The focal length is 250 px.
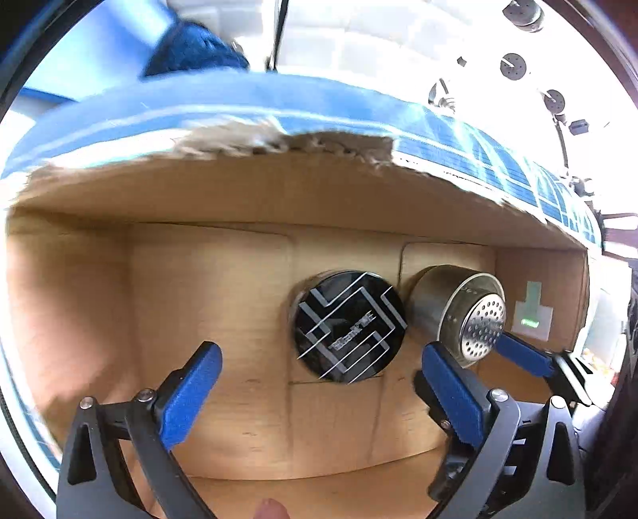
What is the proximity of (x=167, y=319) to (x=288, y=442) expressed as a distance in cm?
14.9

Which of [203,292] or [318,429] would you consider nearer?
[203,292]

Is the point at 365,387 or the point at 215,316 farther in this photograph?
the point at 365,387

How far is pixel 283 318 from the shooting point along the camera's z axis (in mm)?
170

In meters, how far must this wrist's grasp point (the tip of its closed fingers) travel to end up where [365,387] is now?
0.095

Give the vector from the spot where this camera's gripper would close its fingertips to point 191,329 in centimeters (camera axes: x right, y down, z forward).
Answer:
(-9.3, 0.6, 2.6)

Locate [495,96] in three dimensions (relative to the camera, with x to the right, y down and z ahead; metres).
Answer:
(1.149, -1.156, 0.975)

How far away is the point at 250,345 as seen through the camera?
167 millimetres

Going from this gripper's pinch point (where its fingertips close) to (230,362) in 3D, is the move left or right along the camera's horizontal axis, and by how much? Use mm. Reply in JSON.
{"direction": "left", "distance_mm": 66}

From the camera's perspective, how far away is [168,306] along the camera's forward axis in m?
0.151

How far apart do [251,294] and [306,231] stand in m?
0.057

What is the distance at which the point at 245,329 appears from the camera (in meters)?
0.165

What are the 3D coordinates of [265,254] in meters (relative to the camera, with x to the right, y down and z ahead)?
(-0.037, -0.012, 0.163)

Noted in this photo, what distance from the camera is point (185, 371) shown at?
0.266 feet

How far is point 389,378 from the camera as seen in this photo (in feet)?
0.641

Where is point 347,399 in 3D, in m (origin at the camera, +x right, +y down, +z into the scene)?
(0.023, 0.109, 0.189)

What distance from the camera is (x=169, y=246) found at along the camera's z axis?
147mm

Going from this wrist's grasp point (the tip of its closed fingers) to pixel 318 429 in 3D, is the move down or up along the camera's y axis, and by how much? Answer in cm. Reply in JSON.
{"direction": "down", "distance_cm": 10.6}

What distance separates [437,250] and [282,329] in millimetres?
140

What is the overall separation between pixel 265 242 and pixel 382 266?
0.086m

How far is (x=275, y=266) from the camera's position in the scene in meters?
0.165

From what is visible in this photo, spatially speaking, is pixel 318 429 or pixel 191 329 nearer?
pixel 191 329

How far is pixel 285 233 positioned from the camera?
6.45 inches

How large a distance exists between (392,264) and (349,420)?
144mm

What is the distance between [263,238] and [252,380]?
107mm
